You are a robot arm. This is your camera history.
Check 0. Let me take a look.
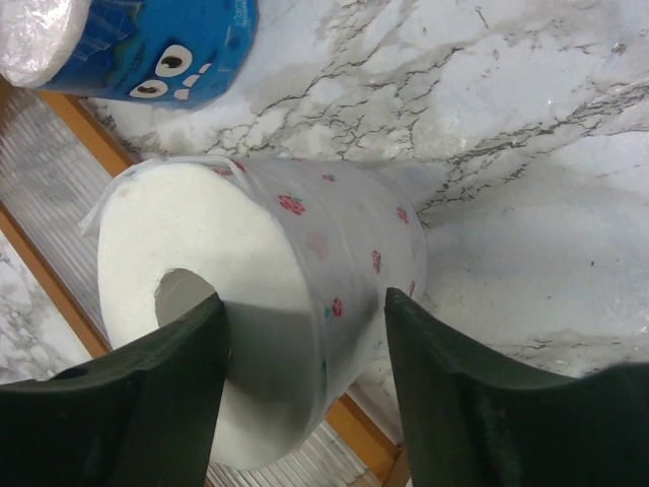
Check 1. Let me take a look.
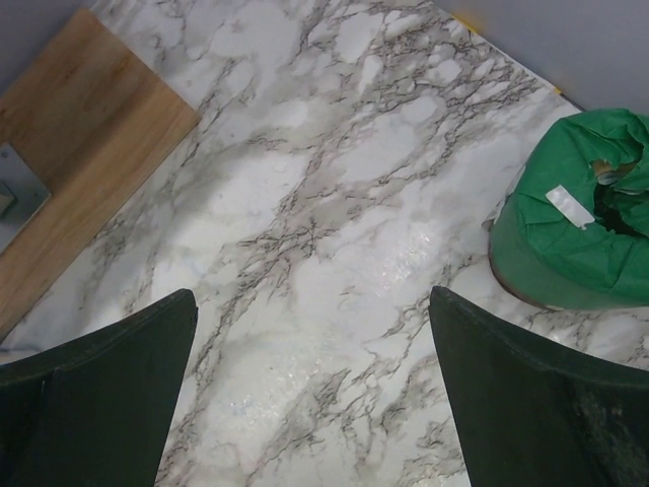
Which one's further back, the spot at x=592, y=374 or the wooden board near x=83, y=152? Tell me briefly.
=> the wooden board near x=83, y=152
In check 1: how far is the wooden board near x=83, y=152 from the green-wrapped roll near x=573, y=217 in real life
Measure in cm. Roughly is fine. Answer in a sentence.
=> The distance is about 46 centimetres.
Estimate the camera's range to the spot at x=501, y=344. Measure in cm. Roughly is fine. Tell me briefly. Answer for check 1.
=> Roughly 9 centimetres from the viewpoint.
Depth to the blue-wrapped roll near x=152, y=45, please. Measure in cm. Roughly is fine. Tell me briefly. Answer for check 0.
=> 19 centimetres, roughly.
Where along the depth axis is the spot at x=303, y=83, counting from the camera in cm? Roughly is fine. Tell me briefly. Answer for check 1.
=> 39 centimetres or so.
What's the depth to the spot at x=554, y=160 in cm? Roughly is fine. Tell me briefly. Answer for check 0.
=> Around 17 centimetres.
